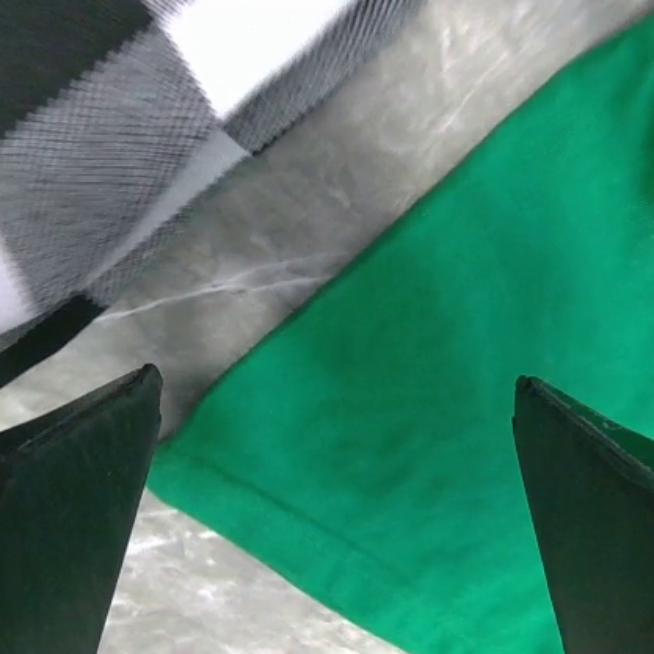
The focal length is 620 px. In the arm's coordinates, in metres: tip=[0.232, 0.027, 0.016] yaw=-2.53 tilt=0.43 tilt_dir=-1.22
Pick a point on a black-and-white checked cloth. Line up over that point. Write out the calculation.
Black-and-white checked cloth: at (60, 87)
Where the gripper would land: (333, 367)
Offset right in the picture ≈ -0.037 m
Offset up in the picture ≈ 0.074 m
Picture right, in the arm's axes = (cos(yaw), sin(yaw)) = (cos(-2.53), sin(-2.53)) = (-0.819, -0.574)
Picture up, in the arm's axes = (-sin(yaw), cos(yaw)) = (0.574, -0.819)
Move = offset right × picture right + offset up × picture up = -0.037 × (-0.819, -0.574) + 0.074 × (0.574, -0.819) = (0.073, -0.039) m
Target = tip + move = (0.232, 0.027) + (0.073, -0.039) = (0.305, -0.012) m
Distance to move = √(0.073² + (-0.039)²) = 0.083 m
Lined up before the move (within 0.02 m)? 0.083 ≥ 0.02, so no
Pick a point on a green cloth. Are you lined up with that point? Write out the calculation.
Green cloth: at (646, 247)
Where the gripper would land: (333, 367)
Offset right in the picture ≈ 0.076 m
Offset up in the picture ≈ 0.031 m
Picture right, in the arm's axes = (cos(yaw), sin(yaw)) = (cos(-2.53), sin(-2.53)) = (-0.819, -0.574)
Picture up, in the arm's axes = (-sin(yaw), cos(yaw)) = (0.574, -0.819)
Move = offset right × picture right + offset up × picture up = 0.076 × (-0.819, -0.574) + 0.031 × (0.574, -0.819) = (-0.044, -0.069) m
Target = tip + move = (0.232, 0.027) + (-0.044, -0.069) = (0.188, -0.042) m
Distance to move = √((-0.044)² + (-0.069)²) = 0.082 m
Lined up (within 0.02 m)? 0.082 ≥ 0.02, so no
